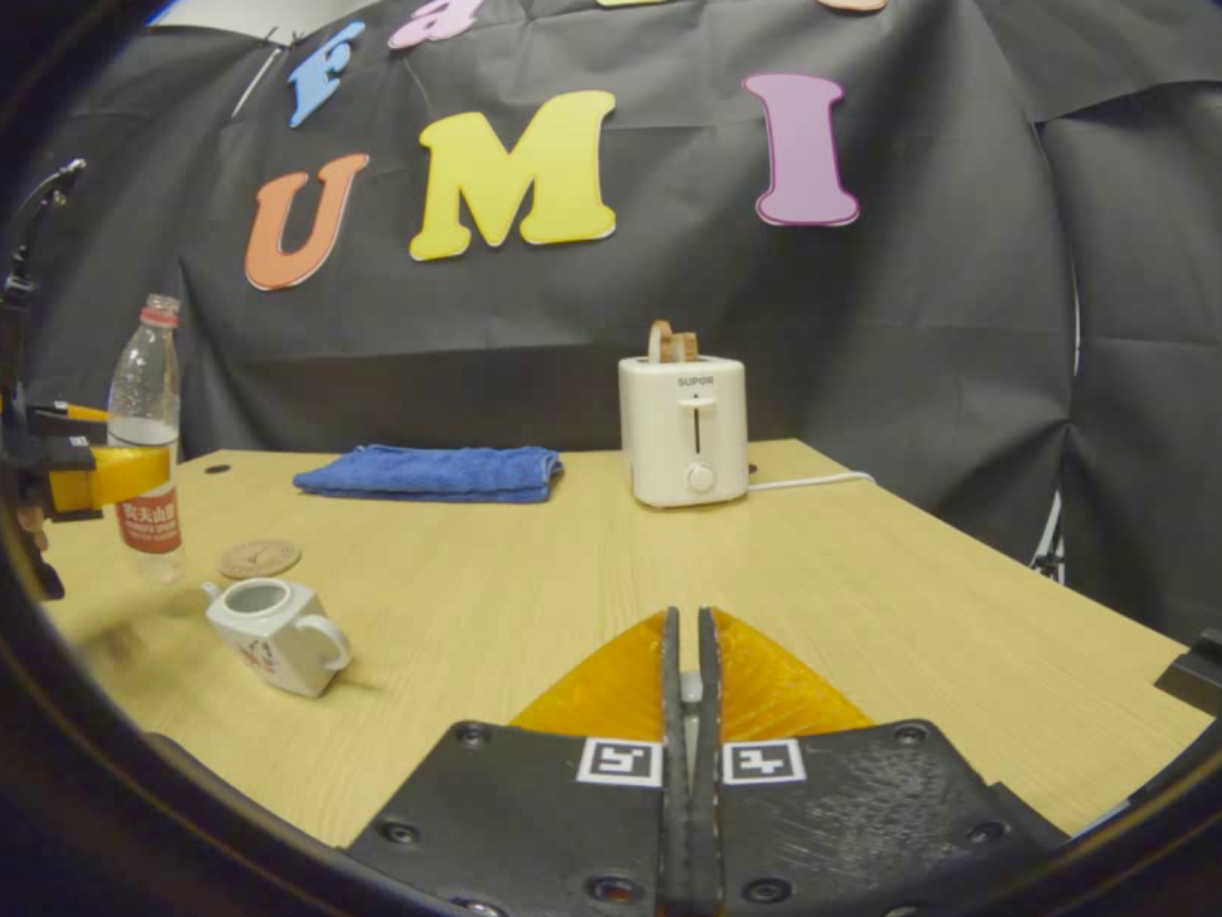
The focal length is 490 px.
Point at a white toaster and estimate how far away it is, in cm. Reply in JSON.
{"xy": [685, 397], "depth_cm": 49.6}
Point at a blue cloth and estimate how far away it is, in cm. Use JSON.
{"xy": [385, 472], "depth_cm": 56.8}
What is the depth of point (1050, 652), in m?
0.20
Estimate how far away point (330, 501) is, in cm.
52.1
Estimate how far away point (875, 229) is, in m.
0.67
